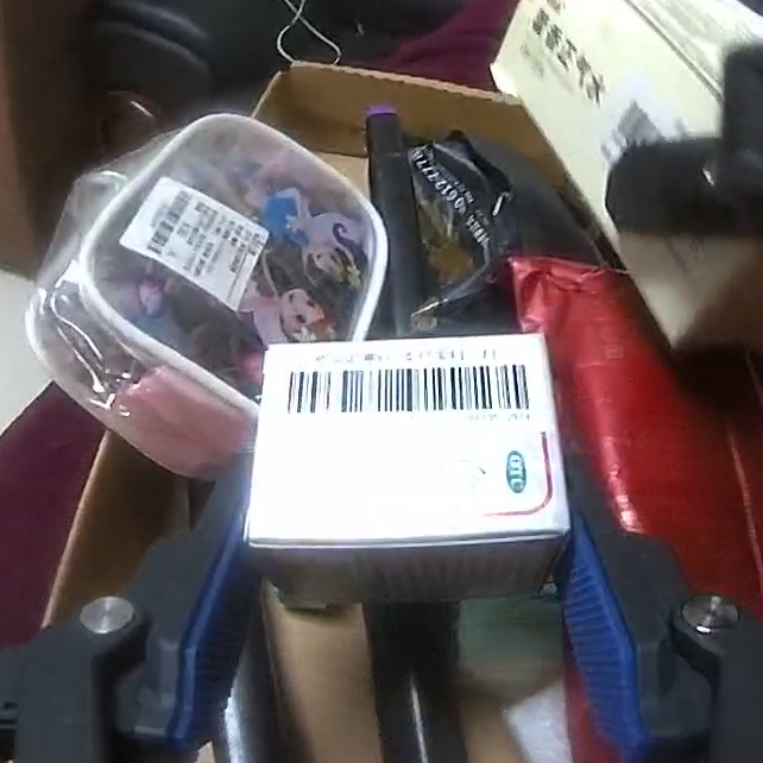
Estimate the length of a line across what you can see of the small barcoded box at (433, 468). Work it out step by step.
True span ≈ 4.4 cm
Edge pixels: (252, 476), (561, 463)
Apparent span = √((561 - 252)² + (476 - 463)²) = 309 px
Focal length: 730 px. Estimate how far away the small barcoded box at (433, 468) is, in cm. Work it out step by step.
Depth = focal length · true span / apparent span = 730 · 4.4 / 309 = 10.4 cm
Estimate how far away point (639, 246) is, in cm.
14.6
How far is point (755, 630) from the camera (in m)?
0.070
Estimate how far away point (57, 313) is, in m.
0.140
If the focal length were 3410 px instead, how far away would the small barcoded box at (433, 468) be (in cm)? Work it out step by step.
Depth = focal length · true span / apparent span = 3410 · 4.4 / 309 = 48.6 cm
